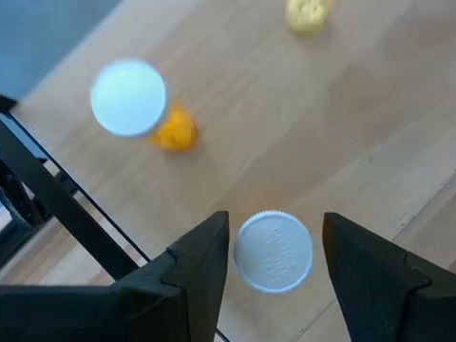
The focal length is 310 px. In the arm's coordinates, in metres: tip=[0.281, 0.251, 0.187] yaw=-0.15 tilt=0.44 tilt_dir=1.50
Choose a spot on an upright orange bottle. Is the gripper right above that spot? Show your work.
Upright orange bottle: pixel (273, 251)
Spot straight below the gripper: (282, 227)
Gap right in the image ≈ -0.004 m
Gap up in the image ≈ -0.007 m
Image right, in the arm's axes = (cos(yaw), sin(yaw)) = (cos(-0.15), sin(-0.15)) = (0.989, -0.149)
Image up, in the arm's axes = (-sin(yaw), cos(yaw)) = (0.149, 0.989)
Move = gap right * image right + gap up * image up = -0.004 * (0.989, -0.149) + (-0.007) * (0.149, 0.989) = (-0.005, -0.006) m
New position = tip + move = (0.281, 0.251) + (-0.005, -0.006) = (0.276, 0.245) m
Distance to move = sqrt((-0.005)^2 + (-0.006)^2) = 0.008 m
Lined up (within 0.02 m)? 0.008 < 0.02, so yes
